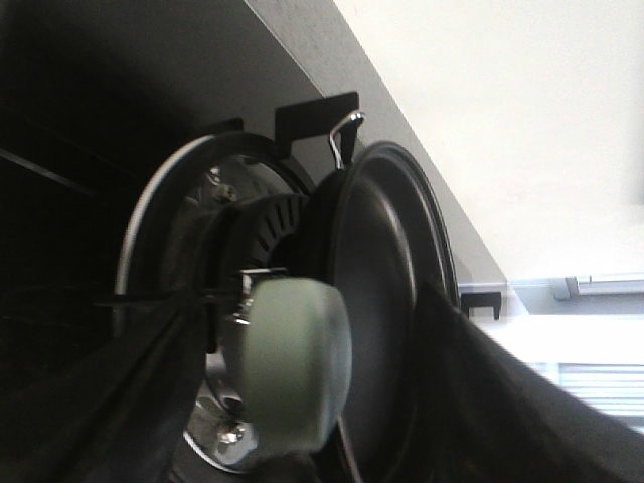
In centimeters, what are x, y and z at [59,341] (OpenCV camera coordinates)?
(-8.9, 4.2, 16.9)

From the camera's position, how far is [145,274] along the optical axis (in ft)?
0.612

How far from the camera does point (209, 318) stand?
18.4 centimetres

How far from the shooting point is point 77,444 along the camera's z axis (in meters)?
0.064

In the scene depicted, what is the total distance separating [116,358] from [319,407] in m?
0.040

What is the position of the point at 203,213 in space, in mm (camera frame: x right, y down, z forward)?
(-54, -2, 223)

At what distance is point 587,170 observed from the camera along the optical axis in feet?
2.165

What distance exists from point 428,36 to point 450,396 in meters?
0.405

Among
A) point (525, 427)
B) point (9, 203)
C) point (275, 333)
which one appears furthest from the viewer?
point (9, 203)

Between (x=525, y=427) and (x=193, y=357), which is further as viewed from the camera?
(x=193, y=357)

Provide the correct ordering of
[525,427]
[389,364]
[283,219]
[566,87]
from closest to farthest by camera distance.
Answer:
[525,427] < [283,219] < [389,364] < [566,87]

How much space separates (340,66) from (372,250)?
8.57 inches

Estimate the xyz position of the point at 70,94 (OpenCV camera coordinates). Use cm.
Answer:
(-9.3, -4.6, 18.3)

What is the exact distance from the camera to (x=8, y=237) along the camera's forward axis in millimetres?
157

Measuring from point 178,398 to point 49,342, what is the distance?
0.091 metres

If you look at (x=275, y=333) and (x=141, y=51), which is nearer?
(x=275, y=333)

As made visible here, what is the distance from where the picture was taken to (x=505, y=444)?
0.249ft

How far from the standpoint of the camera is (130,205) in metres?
0.201

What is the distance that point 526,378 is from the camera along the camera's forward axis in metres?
0.078

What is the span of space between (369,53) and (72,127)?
13.53 inches

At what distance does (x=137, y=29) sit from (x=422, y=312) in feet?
0.587

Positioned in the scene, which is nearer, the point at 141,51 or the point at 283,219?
the point at 141,51

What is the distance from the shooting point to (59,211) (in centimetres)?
17.3
